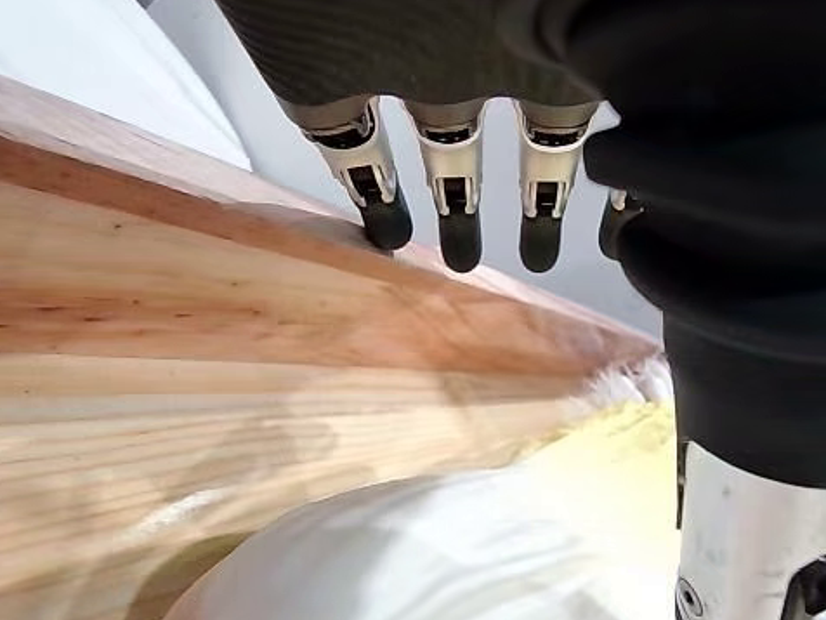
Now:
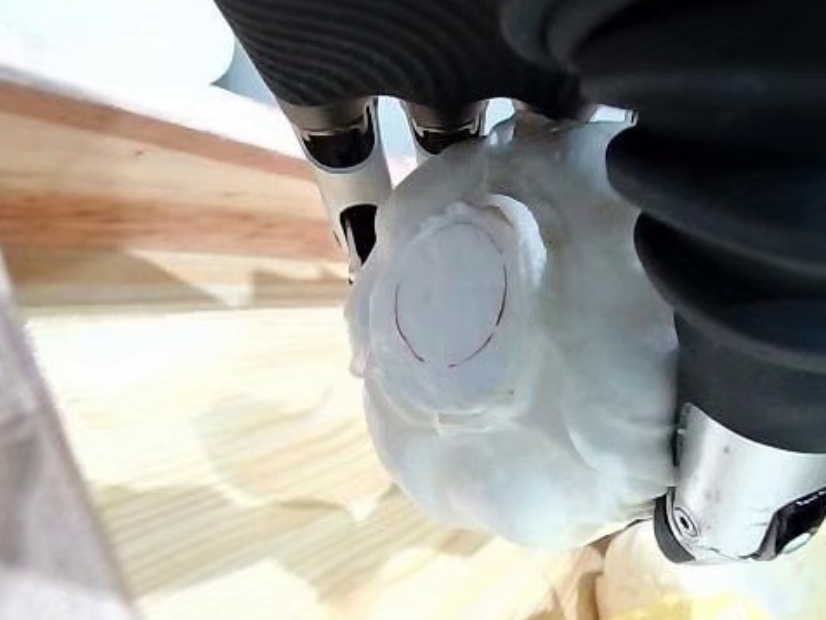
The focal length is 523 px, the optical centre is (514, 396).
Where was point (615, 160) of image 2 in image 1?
on the gripper
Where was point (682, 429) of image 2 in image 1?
on the gripper
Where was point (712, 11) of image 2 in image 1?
on the gripper
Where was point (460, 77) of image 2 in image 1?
on the gripper
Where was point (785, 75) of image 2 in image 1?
on the gripper
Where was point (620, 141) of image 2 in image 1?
on the gripper
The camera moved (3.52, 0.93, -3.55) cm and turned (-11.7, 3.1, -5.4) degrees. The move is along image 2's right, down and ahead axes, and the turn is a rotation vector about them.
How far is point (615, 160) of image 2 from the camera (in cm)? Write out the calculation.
Same point in image 1: it moves with the camera, so can't triangulate
Depth by eye ≈ 6.0 cm
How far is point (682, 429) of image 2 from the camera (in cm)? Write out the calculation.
Same point in image 1: it moves with the camera, so can't triangulate
Depth by eye ≈ 8.0 cm
